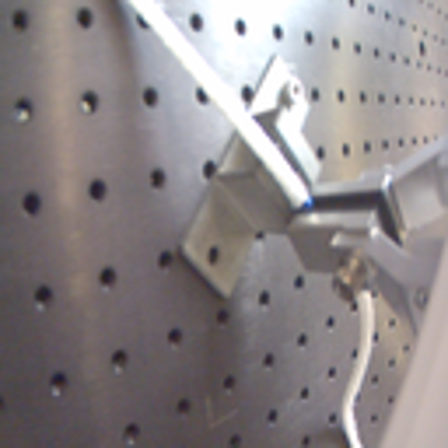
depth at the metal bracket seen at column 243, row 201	154 mm
